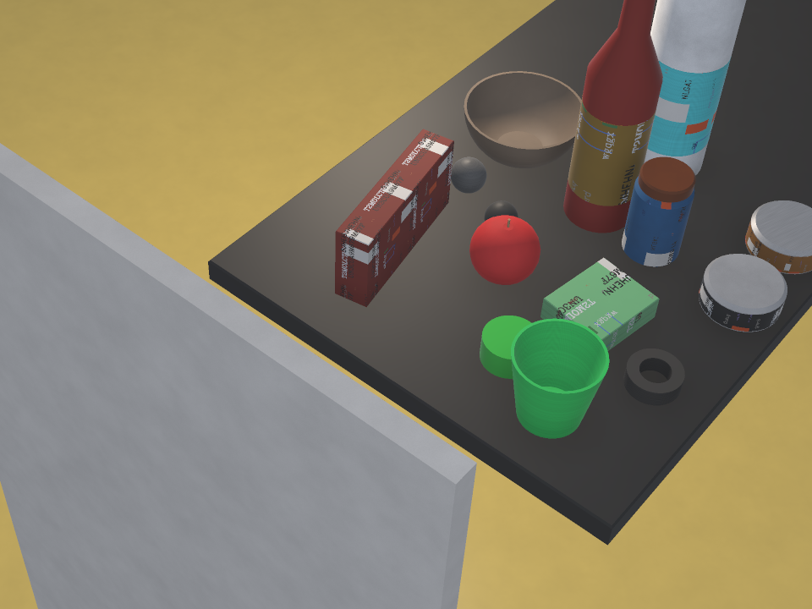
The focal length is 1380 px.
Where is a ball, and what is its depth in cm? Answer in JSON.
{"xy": [469, 175], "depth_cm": 149.3}
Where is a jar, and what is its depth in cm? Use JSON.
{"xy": [659, 211], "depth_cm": 139.2}
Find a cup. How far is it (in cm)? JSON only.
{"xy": [556, 368], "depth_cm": 131.9}
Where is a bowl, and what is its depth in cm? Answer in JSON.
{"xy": [522, 117], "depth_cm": 159.7}
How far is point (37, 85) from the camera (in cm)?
274.5
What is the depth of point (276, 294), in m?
1.406
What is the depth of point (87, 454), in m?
1.153
